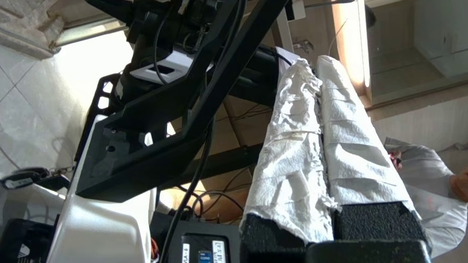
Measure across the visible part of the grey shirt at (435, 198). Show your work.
Physical span: about 41.5 cm
Edges: (413, 145), (456, 246)
Apparent span = sqrt((456 - 413)^2 + (246 - 145)^2) = 110 px
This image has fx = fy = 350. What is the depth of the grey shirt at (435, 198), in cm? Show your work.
Depth = focal length * physical span / apparent span = 350 * 41.5 / 110 = 132.0 cm
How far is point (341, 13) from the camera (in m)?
1.717
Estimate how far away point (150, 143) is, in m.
0.384
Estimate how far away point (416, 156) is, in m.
1.505
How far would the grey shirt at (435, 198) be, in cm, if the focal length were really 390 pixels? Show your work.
Depth = focal length * physical span / apparent span = 390 * 41.5 / 110 = 147.1 cm
